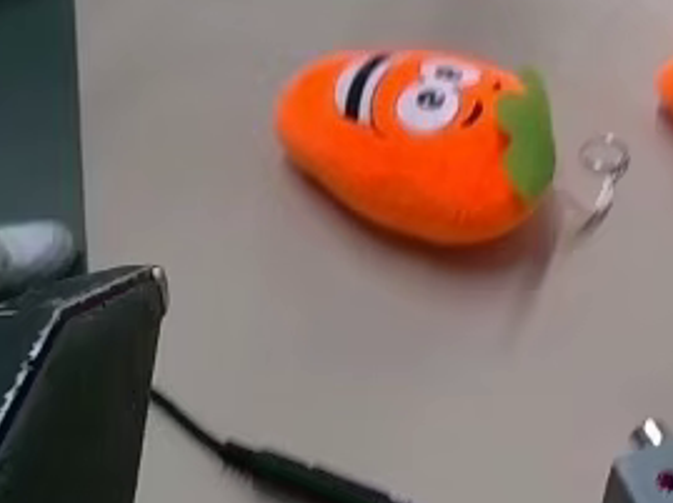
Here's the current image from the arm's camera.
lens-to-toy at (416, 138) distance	292 millimeters
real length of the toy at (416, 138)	86 millimeters
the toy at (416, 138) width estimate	61 millimeters
